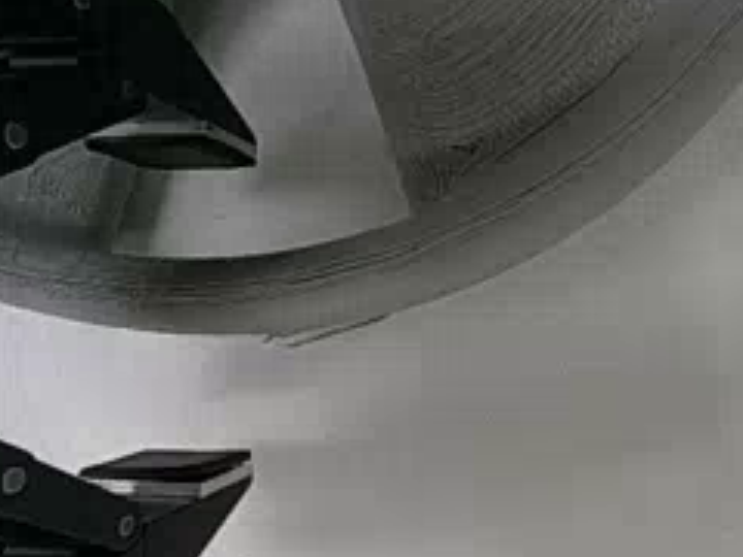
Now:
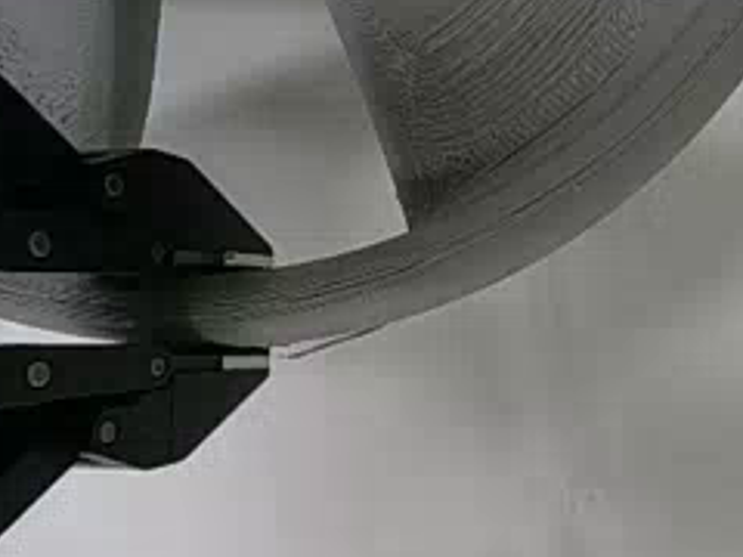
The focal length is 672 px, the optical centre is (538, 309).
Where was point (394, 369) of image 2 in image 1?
[536, 334]
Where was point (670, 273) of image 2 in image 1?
out of view
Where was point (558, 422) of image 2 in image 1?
out of view
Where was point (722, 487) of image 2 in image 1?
out of view
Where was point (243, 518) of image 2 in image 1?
out of view
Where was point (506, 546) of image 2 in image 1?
out of view
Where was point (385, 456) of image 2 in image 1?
[536, 459]
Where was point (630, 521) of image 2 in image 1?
out of view
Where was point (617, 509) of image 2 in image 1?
out of view
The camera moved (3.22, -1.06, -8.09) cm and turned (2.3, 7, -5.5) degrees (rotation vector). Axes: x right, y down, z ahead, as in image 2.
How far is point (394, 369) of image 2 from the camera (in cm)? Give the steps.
Same point in image 1: (536, 334)
Lens distortion: small
With the camera's turn undone = (536, 334) rotated by (-2.3, -7, 5.5) degrees = (450, 357)
Disparity in x = 450 - 394 = 56 px
Pixels from centre = 450 - 538 = -88 px
Depth = (focal length * move right - pixels from centre * move ahead) / disparity = (672 * 3.22 - (-88) * (-8.09)) / 56 = (2163.84 - 711.92) / 56 = 1451.92 / 56 = 25.9 cm
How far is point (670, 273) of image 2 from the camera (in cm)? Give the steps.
Same point in image 1: out of view, so can't triangulate
Depth ~ 27.1 cm
